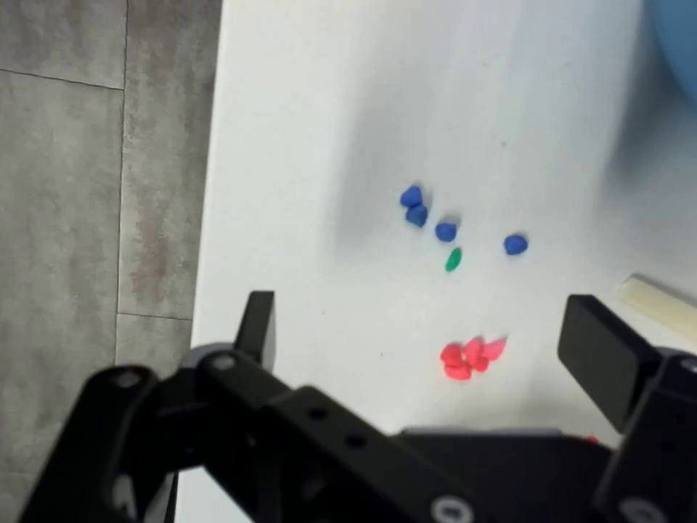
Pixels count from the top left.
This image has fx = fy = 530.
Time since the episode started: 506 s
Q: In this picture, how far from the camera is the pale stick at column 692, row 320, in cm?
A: 23.7 cm
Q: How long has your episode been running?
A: 506 s
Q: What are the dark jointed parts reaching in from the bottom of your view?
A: They are the parts of your own gripper.
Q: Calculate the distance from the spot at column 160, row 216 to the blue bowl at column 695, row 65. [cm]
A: 101.5 cm
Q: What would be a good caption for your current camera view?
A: A black gripper hovers over a white surface scattered with small colorful pieces.
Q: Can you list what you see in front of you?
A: small blue, green and red pieces, a pale stick, a rounded blue object, a white surface, grey floor, black gripper
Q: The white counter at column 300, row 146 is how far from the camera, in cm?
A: 18.9 cm
